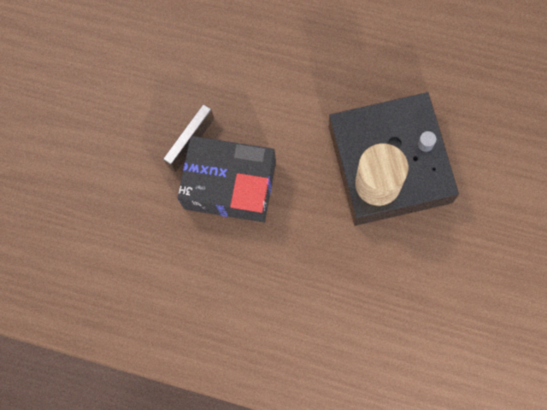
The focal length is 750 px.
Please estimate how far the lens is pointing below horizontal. about 75°
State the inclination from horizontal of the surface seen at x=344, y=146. about 0°
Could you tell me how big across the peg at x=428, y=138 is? about 1.6 cm
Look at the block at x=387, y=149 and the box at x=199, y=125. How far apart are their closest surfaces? about 12.5 cm
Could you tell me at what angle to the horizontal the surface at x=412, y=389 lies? about 0°
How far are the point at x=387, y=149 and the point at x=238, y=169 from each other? about 15.4 cm
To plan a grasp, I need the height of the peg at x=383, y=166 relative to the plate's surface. about 5.6 cm
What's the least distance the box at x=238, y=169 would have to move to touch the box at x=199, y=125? about 0.5 cm
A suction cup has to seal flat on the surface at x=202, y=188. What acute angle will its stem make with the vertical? about 0°
